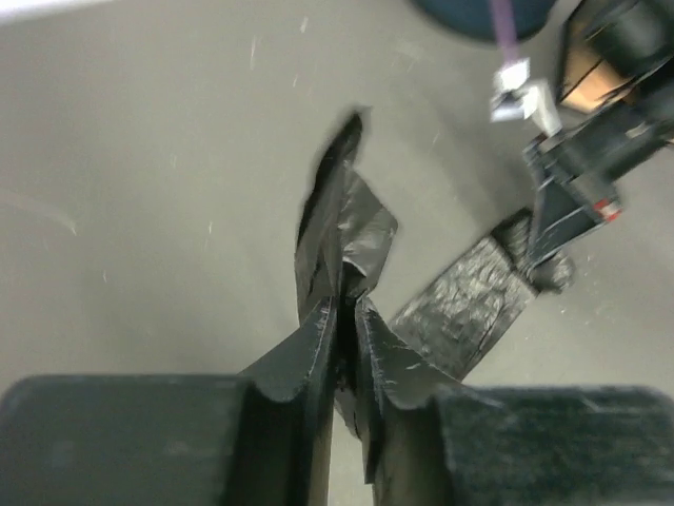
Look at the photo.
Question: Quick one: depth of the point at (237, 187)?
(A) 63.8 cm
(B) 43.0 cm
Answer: B

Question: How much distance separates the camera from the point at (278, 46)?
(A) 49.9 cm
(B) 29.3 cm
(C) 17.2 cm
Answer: A

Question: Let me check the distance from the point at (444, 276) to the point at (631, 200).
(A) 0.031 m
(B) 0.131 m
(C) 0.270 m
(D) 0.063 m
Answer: C

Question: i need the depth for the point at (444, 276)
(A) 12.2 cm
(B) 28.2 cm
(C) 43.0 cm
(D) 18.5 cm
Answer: C

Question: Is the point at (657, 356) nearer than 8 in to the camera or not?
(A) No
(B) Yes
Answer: A

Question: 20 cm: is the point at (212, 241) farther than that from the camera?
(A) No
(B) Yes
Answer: B

